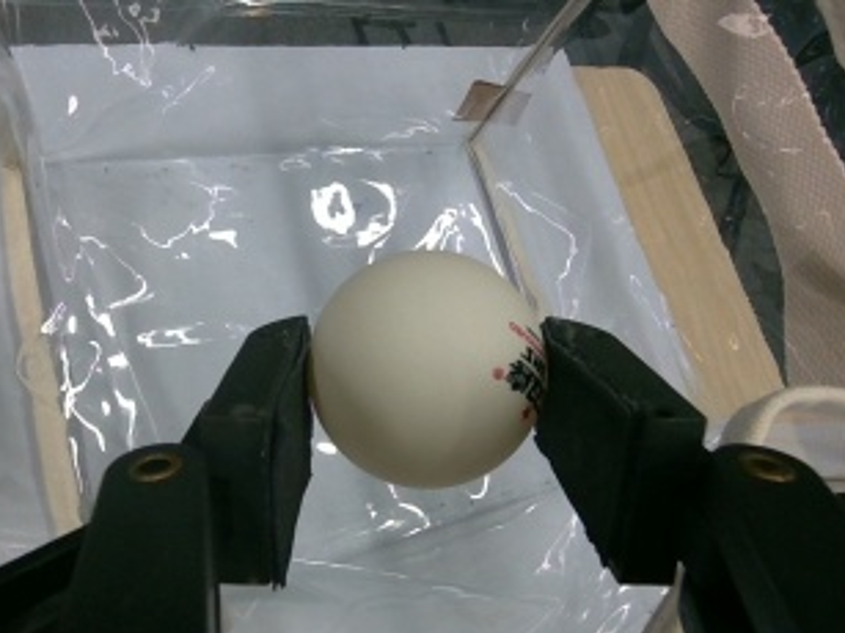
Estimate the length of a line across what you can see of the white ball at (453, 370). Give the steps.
Real size ≈ 3.4 cm
Opposite edges: (312, 370), (543, 370)
Size in the image = 543 - 312 = 231 px
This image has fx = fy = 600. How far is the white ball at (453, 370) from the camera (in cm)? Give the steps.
Depth = focal length * real size / size in the image = 600 * 3.4 / 231 = 8.8 cm
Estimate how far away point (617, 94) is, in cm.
41.7
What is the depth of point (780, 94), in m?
0.173
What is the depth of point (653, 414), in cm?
6.9
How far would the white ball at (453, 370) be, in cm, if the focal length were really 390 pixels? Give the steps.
Depth = focal length * real size / size in the image = 390 * 3.4 / 231 = 5.7 cm
